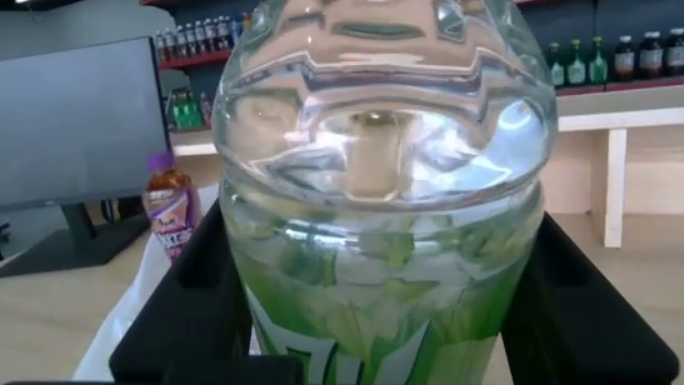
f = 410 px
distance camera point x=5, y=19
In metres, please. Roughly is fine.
Estimated at 3.7 m.
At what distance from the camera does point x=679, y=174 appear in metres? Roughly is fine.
The depth is 0.5 m.
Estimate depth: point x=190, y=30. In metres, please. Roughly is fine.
2.1 m.
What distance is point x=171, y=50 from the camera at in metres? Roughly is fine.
I'd say 2.1 m.
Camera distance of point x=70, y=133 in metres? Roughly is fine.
That's 0.8 m.
